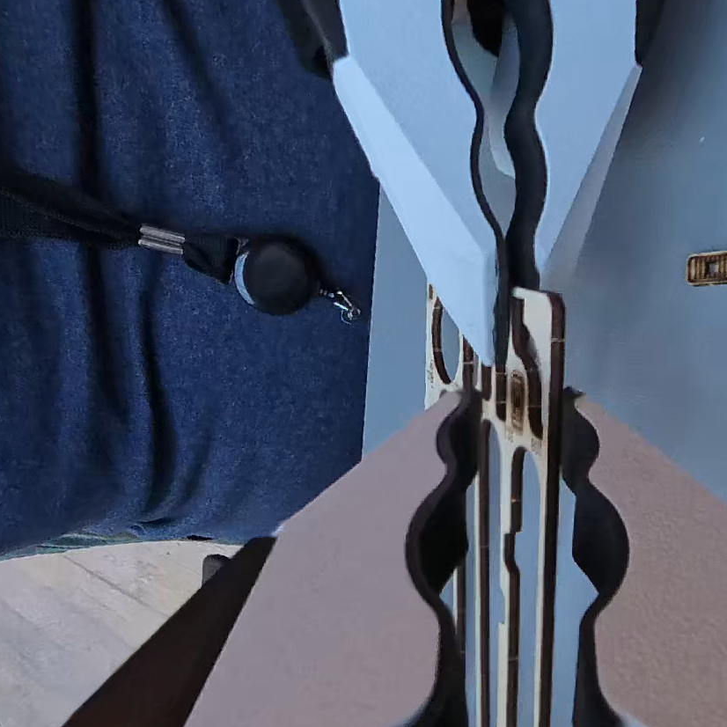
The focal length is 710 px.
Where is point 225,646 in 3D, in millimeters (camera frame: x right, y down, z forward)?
(-15, 32, 81)

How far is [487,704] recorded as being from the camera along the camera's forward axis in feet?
0.567

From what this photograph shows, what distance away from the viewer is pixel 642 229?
0.184 metres

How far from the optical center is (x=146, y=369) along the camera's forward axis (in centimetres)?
32.5

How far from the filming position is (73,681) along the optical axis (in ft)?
7.757

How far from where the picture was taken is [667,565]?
80 millimetres

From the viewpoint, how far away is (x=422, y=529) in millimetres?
95

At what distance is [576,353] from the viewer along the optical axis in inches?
7.84

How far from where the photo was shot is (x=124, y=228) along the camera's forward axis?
298 mm

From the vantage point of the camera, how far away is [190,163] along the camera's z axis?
1.040ft

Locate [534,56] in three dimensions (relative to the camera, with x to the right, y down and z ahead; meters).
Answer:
(0.036, -0.062, 0.150)
